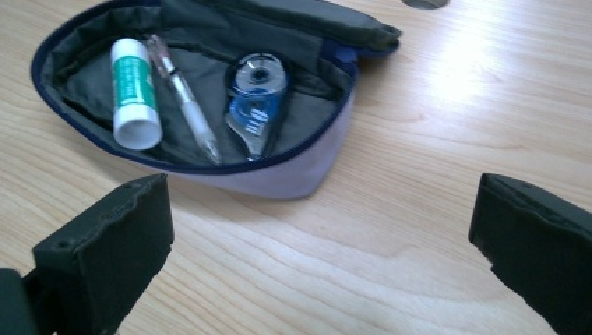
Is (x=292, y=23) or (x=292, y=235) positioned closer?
(x=292, y=235)

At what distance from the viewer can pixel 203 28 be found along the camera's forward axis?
24.4 centimetres

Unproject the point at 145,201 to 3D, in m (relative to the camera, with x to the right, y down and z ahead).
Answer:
(-0.037, 0.008, 0.074)

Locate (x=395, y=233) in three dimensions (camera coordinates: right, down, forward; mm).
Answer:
(56, 37, 169)

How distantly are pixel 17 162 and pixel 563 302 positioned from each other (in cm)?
28.5

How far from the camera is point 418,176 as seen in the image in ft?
0.617

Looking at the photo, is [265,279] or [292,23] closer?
[265,279]

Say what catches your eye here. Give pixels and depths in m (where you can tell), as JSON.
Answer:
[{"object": "clear pen", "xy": [183, 97]}, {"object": "glue stick", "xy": [134, 92], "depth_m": 0.187}, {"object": "blue correction tape", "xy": [257, 102], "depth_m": 0.196}]

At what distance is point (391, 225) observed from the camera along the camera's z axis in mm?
171

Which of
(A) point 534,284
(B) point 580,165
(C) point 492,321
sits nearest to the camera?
(A) point 534,284

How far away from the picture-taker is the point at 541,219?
0.212 ft

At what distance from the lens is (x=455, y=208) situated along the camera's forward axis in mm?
175

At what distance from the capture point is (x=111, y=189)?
19.2 centimetres

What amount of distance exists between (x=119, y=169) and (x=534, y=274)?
8.49 inches

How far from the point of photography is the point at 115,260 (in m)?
0.064

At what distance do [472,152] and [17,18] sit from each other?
432 mm

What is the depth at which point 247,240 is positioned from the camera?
0.558 feet
